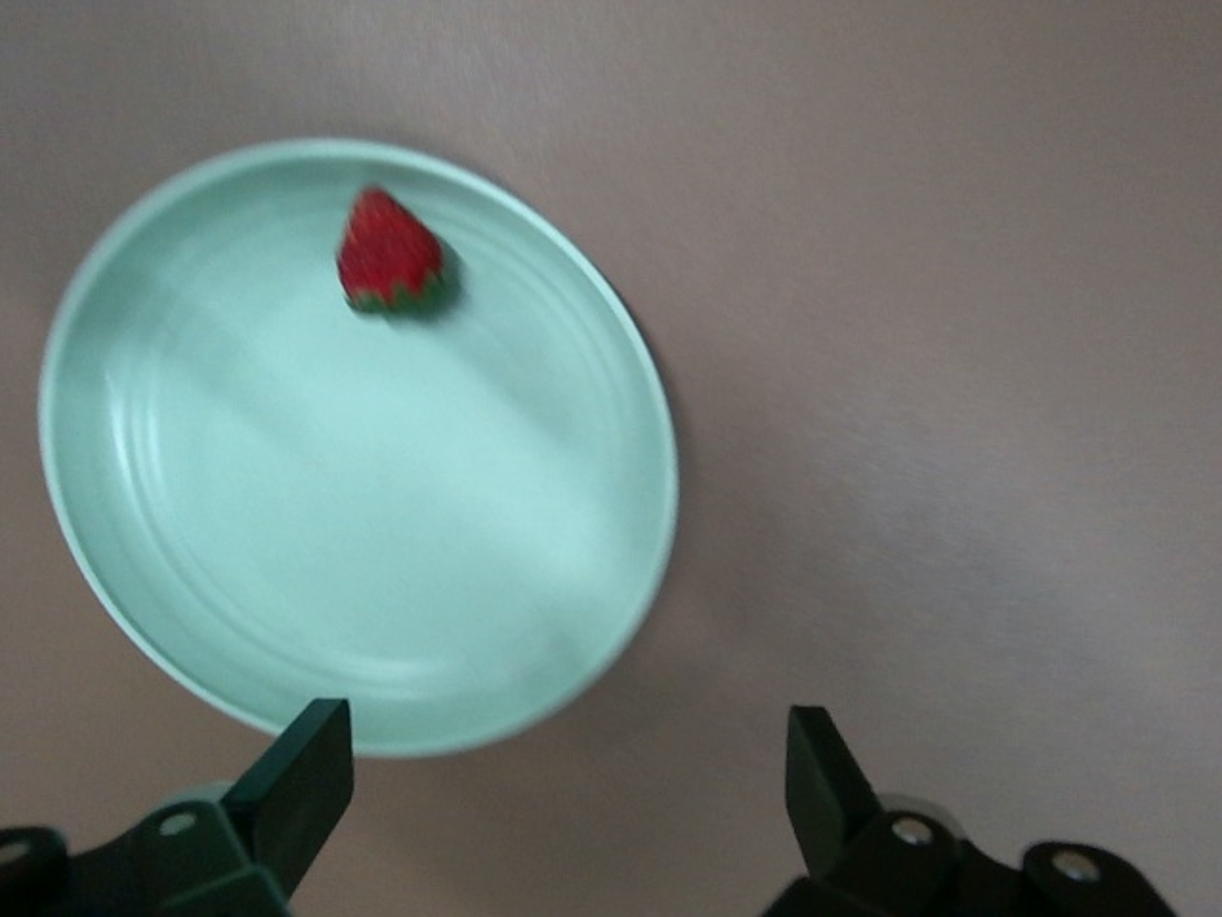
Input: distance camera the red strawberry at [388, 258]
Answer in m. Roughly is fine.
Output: 0.21 m
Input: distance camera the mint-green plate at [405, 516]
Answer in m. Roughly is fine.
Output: 0.26 m
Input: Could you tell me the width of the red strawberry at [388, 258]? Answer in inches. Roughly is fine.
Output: 1 in
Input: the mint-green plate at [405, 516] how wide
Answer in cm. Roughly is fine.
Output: 20 cm
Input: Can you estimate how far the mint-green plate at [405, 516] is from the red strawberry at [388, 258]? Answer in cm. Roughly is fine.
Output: 9 cm
